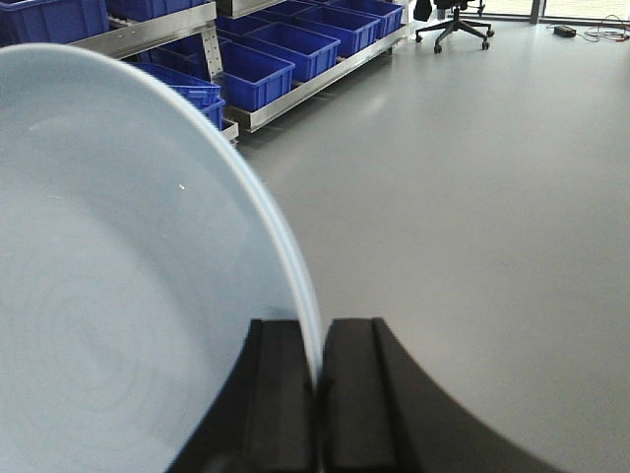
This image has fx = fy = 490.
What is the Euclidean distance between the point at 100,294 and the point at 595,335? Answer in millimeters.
1560
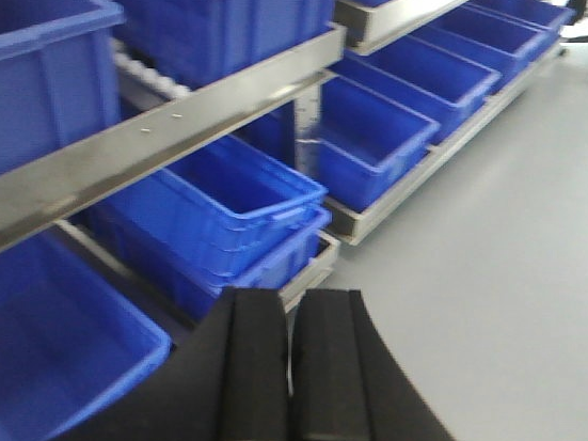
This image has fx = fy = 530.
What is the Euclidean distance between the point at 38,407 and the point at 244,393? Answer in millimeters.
1036
